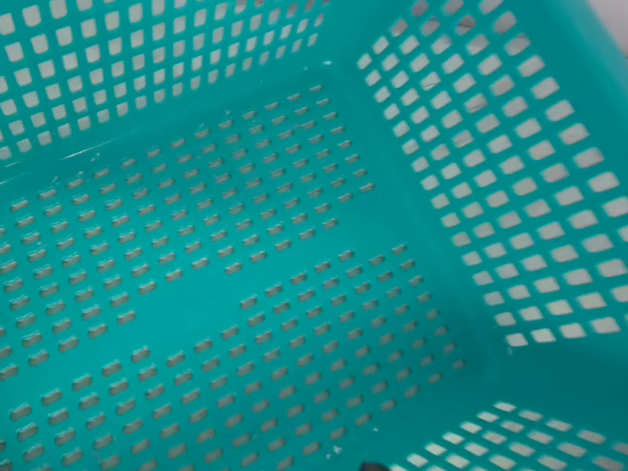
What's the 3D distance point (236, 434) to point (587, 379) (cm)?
15.6
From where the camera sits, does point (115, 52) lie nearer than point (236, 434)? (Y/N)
Y.
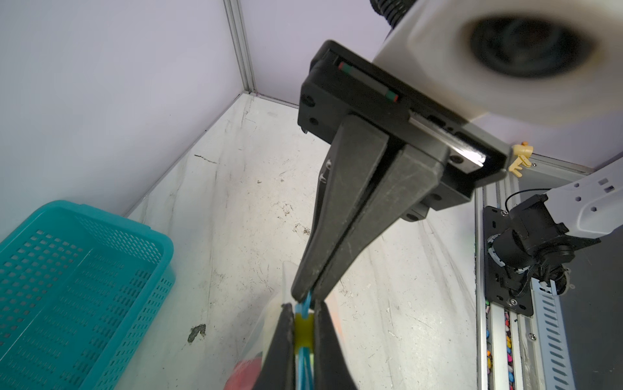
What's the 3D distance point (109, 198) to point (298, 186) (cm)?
40.4
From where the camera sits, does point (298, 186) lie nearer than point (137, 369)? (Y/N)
N.
